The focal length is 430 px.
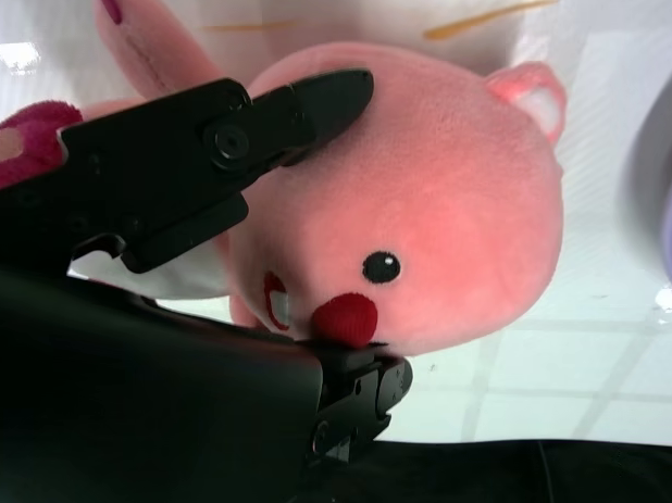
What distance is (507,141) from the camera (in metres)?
0.117

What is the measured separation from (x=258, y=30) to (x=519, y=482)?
751 millimetres

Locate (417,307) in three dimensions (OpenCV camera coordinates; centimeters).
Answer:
(2.3, 1.6, 12.3)

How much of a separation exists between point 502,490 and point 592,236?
609 mm

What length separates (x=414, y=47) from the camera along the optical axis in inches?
6.57

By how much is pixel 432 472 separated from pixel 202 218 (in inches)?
29.92

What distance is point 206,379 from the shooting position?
0.065 metres

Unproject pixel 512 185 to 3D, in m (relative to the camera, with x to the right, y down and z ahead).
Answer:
(0.049, -0.018, 0.118)

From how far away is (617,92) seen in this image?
0.170 metres

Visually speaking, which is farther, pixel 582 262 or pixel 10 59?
pixel 582 262

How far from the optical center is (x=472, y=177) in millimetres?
116

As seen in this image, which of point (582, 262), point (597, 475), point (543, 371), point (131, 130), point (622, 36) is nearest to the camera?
point (131, 130)

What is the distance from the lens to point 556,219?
0.128 meters

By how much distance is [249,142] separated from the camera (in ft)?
0.268

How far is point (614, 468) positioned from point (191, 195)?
815mm

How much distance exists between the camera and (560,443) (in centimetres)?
69.0

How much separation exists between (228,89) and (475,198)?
0.070 m

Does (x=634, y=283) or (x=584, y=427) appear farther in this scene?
(x=584, y=427)

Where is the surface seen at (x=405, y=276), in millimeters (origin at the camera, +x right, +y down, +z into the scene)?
(19, 7, 120)

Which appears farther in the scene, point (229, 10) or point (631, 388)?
point (631, 388)

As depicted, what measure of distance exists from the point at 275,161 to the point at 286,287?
0.148ft

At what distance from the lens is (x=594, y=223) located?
0.215m

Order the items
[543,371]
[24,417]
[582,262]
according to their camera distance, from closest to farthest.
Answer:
[24,417] < [582,262] < [543,371]
